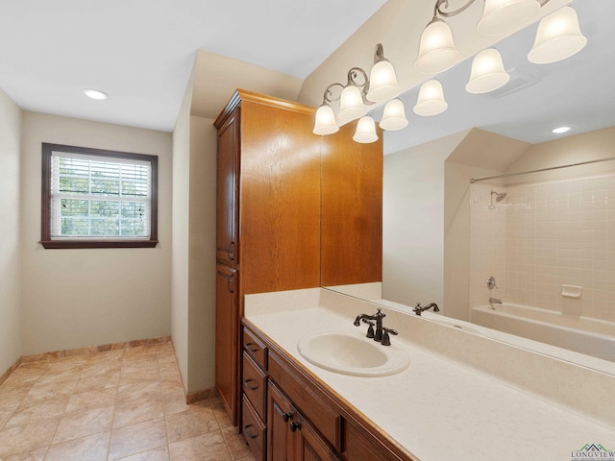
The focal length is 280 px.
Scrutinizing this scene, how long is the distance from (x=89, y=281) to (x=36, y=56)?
2148 mm

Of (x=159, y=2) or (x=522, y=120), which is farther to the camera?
(x=159, y=2)

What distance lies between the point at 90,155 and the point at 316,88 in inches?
104

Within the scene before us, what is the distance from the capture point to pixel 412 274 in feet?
4.63

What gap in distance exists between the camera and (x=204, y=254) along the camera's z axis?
7.51 feet

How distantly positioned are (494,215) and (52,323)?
3966mm

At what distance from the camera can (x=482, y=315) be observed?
1.07 m

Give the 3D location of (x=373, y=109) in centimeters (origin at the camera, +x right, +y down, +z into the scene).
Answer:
(37, -69, 162)

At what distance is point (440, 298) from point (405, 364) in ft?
1.16

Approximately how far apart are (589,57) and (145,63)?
2387 millimetres

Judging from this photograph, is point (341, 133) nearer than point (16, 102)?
Yes

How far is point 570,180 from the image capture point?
0.86m

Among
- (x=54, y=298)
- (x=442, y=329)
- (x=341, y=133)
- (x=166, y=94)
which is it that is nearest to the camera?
(x=442, y=329)

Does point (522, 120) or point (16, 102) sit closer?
point (522, 120)

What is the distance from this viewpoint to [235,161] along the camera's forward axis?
1.79m

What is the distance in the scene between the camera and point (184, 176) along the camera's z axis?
242 centimetres

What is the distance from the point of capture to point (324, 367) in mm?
1045

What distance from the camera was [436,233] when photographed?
129 cm

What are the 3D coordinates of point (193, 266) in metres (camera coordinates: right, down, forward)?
(-0.90, 0.29, 2.25)

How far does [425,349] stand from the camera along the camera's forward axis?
1.22m

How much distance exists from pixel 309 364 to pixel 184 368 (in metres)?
1.72

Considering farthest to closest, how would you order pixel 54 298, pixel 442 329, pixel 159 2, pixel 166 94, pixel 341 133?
1. pixel 54 298
2. pixel 166 94
3. pixel 341 133
4. pixel 159 2
5. pixel 442 329

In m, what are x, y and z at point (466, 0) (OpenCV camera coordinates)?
(0.62, -0.90, 1.11)
